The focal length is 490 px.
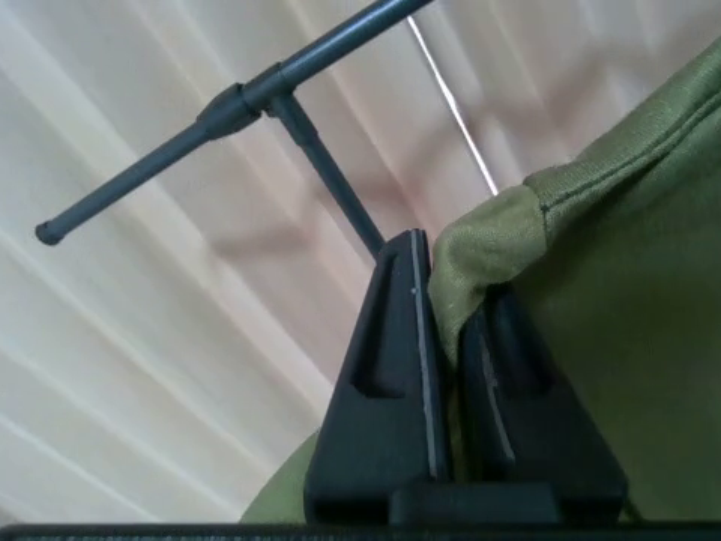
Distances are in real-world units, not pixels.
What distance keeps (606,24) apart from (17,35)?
2.059ft

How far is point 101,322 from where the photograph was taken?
2.415 ft

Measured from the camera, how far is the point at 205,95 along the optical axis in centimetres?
56.0

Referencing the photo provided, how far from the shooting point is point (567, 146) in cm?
58.7

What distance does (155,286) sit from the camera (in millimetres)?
702

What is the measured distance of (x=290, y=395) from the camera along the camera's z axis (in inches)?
32.19

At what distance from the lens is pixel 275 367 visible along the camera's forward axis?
78.4 cm

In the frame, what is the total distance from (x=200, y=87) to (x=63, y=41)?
142 mm

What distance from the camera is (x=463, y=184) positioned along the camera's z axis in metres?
0.612

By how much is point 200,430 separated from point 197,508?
0.768 feet

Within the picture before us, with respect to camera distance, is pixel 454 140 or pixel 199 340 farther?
pixel 199 340

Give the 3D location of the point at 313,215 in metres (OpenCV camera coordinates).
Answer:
(-0.059, -0.071, 0.638)

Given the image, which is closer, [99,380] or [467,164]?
[467,164]

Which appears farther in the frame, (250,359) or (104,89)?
(250,359)

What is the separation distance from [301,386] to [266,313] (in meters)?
0.155

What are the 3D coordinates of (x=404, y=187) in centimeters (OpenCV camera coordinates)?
(5.7, -10.6, 61.5)

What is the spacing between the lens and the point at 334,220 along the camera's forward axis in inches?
25.41

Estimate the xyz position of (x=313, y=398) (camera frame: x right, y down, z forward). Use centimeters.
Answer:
(-7.6, 21.3, 82.6)

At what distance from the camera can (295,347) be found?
30.00 inches

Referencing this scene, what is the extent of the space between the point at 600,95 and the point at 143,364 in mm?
740

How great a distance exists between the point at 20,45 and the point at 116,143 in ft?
0.413
